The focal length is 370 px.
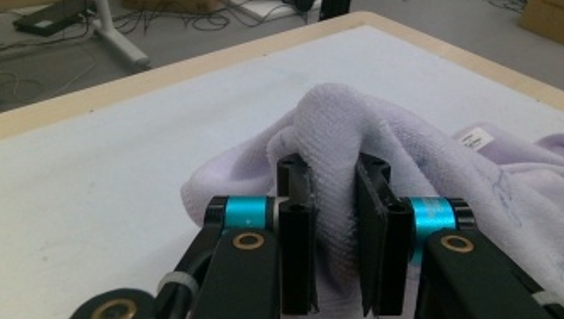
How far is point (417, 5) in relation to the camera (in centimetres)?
264.7

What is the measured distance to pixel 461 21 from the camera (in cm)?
249.5

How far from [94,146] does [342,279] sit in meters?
0.268

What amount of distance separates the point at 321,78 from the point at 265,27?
1833mm

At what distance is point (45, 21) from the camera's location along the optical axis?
6.182ft

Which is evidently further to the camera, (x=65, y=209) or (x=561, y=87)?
(x=561, y=87)

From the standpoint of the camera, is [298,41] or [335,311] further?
[298,41]

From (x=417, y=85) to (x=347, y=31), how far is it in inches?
6.09

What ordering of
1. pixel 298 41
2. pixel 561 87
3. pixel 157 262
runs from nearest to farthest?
pixel 157 262 → pixel 298 41 → pixel 561 87

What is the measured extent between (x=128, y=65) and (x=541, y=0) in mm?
2488

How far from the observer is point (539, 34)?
236.6cm

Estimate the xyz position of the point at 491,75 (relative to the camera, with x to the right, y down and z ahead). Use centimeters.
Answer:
(26.9, -10.8, 46.4)

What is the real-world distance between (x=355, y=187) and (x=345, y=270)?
0.022m

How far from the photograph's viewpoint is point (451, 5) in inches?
106.47

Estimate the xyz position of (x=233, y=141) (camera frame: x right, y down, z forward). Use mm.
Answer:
(-41, -15, 317)

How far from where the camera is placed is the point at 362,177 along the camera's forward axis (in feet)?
0.303

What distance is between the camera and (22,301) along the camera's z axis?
20.3 centimetres

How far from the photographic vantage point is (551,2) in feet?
7.371

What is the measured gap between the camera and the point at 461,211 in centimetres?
7.9

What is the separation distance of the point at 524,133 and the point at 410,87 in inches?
4.86

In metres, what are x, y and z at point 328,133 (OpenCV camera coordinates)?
(0.013, -0.007, 0.100)

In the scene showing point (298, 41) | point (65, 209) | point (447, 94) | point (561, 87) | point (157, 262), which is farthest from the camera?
point (561, 87)

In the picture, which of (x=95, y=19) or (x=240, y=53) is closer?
(x=240, y=53)
